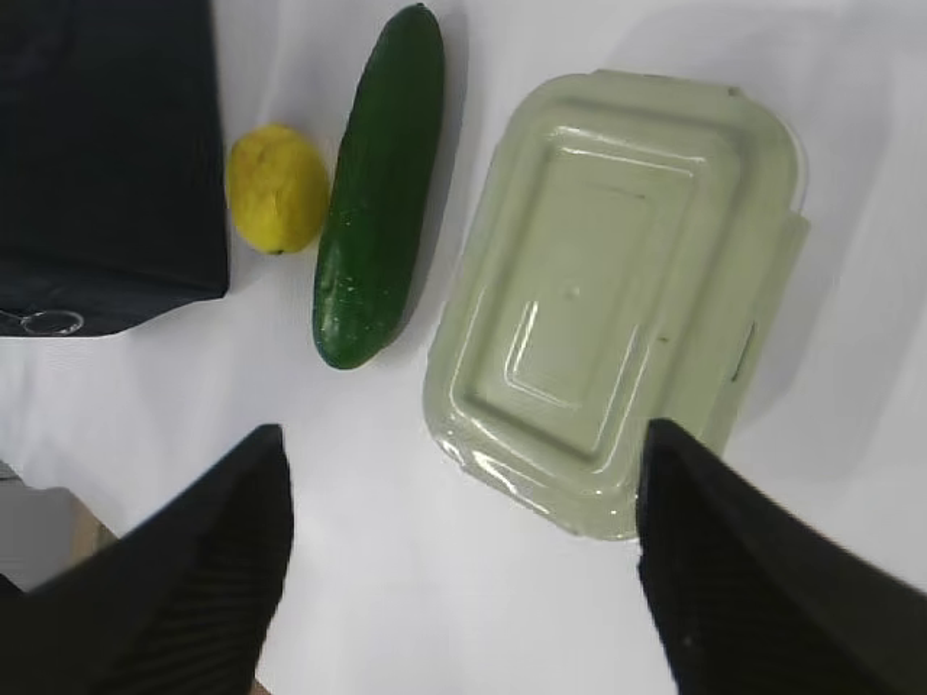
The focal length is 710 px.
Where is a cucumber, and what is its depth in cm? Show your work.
Pixel: (368, 246)
Endpoints: (335, 177), (426, 196)
Apparent size = sqrt((426 - 335)^2 + (196 - 177)^2) = 93 px
True size ≈ 4.2 cm
Distance from the camera = focal length * true size / apparent size = 710 * 4.2 / 93 = 32.1 cm
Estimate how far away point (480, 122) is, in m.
0.334
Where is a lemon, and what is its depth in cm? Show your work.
Pixel: (275, 173)
Endpoints: (277, 125), (277, 252)
Apparent size = 252 - 125 = 127 px
True size ≈ 6.6 cm
Distance from the camera = focal length * true size / apparent size = 710 * 6.6 / 127 = 36.9 cm
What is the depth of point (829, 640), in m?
0.063
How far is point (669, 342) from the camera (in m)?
0.213
